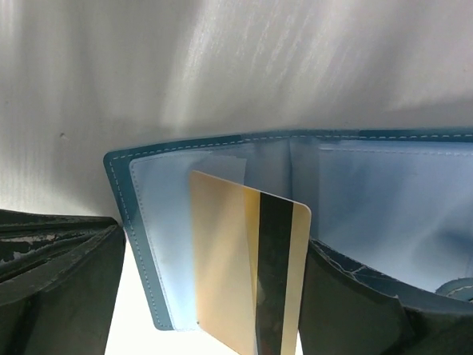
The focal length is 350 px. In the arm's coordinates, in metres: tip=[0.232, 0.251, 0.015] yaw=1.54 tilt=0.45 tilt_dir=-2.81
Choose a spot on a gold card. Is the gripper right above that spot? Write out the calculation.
Gold card: pixel (251, 225)
Where the gripper would land: (202, 231)
Gap right in the image ≈ 0.021 m
Gap up in the image ≈ 0.012 m
Image right, in the arm's axes = (cos(yaw), sin(yaw)) = (cos(1.54), sin(1.54)) = (0.031, 1.000)
Image up, in the arm's axes = (-sin(yaw), cos(yaw)) = (-1.000, 0.031)
Move = gap right * image right + gap up * image up = 0.021 * (0.031, 1.000) + 0.012 * (-1.000, 0.031) = (-0.011, 0.021) m
Target = tip + move = (0.232, 0.251) + (-0.011, 0.021) = (0.221, 0.272) m
Distance to move = sqrt((-0.011)^2 + 0.021^2) = 0.024 m
Lined up (within 0.02 m)? 0.024 >= 0.02, so no
